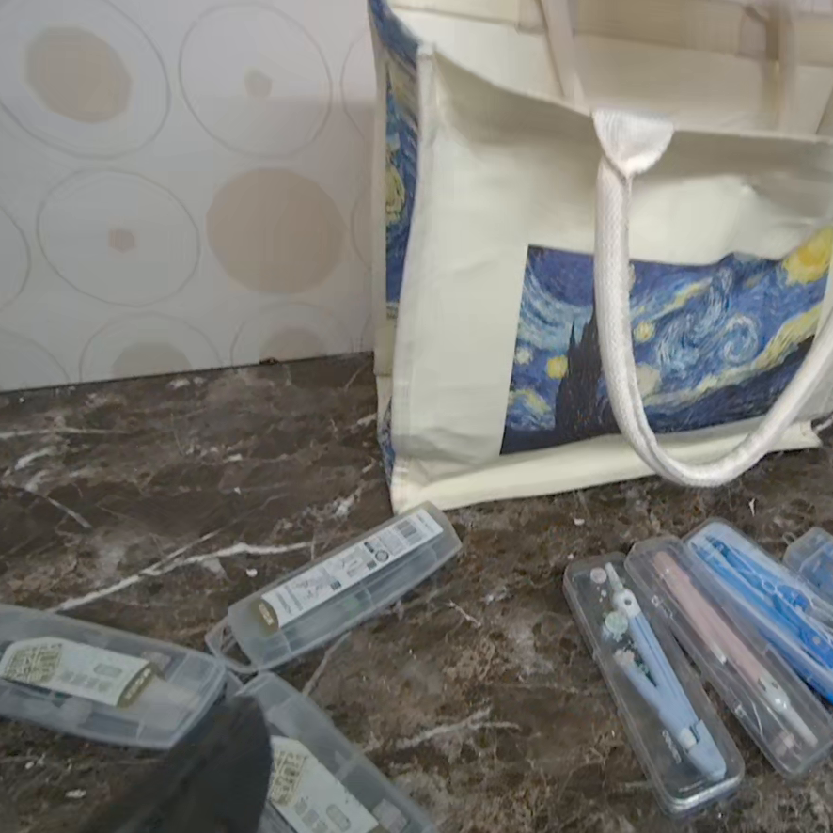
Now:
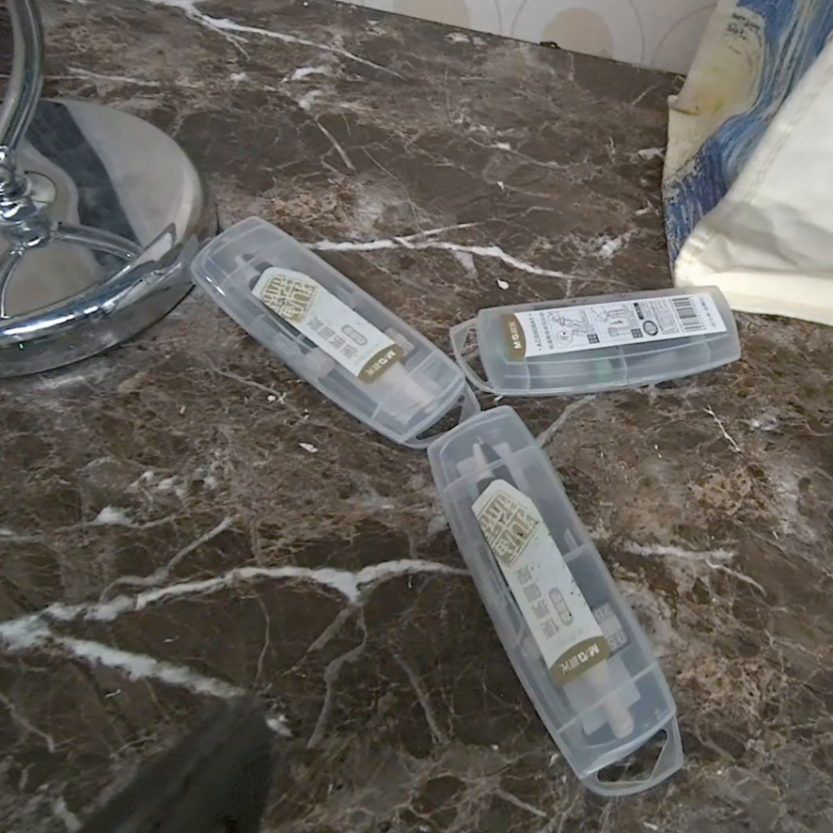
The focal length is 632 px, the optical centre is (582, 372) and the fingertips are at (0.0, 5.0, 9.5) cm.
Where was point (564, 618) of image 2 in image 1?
[342, 826]
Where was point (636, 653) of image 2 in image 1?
[416, 829]
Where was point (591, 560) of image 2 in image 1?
[364, 769]
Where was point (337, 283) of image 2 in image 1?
[85, 631]
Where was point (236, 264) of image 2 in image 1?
out of view
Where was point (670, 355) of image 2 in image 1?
[405, 570]
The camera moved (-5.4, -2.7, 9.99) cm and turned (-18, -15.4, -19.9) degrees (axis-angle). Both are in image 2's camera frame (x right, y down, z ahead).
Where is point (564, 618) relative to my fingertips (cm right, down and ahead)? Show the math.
Match in image 1: (342, 826)
Lens distortion: small, but non-square pixels can throw off triangulation
Depth by eye ≈ 22.3 cm
Right of the camera ≈ -0.6 cm
Down from the camera ≈ 8.1 cm
From the fingertips = (right, down, depth) − fingertips = (-0.6, 8.1, 22.3) − (0.0, 5.0, 9.5) = (-0.6, 3.1, 12.8) cm
Is that point where the fingertips would close? no
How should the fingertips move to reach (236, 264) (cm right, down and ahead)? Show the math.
Match in image 1: out of view, so can't triangulate
Depth by eye ≈ 27.9 cm
Right of the camera ≈ -15.3 cm
Down from the camera ≈ -4.5 cm
From the fingertips = (right, down, depth) − fingertips = (-15.3, -4.5, 27.9) − (0.0, 5.0, 9.5) = (-15.3, -9.5, 18.4) cm
Is that point where the fingertips would close? no
